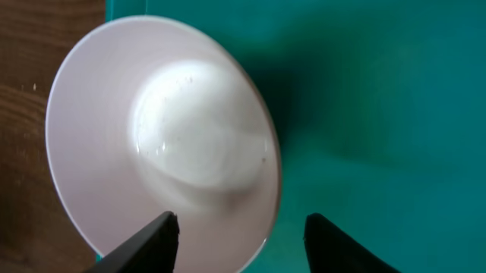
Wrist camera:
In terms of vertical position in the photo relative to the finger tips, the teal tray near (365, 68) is further up.
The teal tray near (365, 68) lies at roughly 4.5 inches from the camera.
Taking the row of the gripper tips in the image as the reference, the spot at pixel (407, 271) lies below it.
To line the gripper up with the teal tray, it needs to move 2.3 inches to the right.
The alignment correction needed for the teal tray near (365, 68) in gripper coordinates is 2.3 inches to the right and 2.0 inches up.
